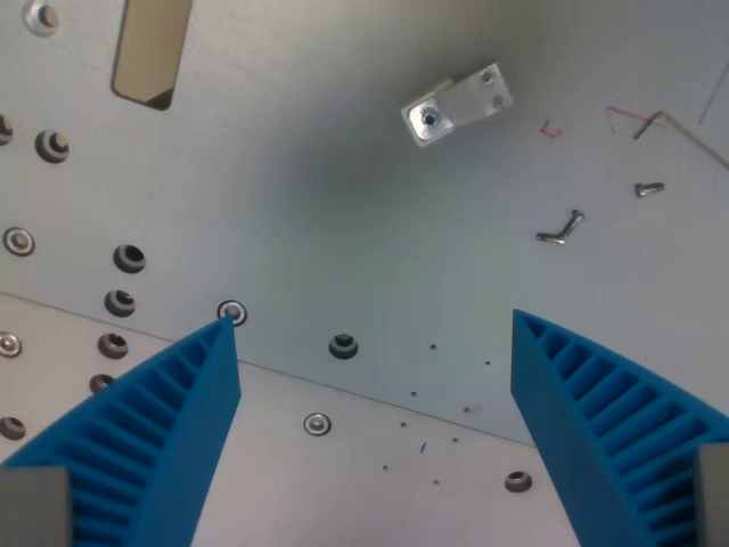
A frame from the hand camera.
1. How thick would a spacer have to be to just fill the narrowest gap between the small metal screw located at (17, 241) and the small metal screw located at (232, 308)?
11 cm
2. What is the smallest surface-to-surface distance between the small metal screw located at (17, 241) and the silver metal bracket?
22 cm
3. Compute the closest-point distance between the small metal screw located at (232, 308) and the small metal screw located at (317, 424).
8 cm
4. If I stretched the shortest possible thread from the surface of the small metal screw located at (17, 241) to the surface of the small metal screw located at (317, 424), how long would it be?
19 cm
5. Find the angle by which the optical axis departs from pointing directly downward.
23°
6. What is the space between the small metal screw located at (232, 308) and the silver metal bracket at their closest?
14 cm
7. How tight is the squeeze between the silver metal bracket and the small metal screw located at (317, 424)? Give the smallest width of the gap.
18 cm
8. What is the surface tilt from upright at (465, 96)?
68°
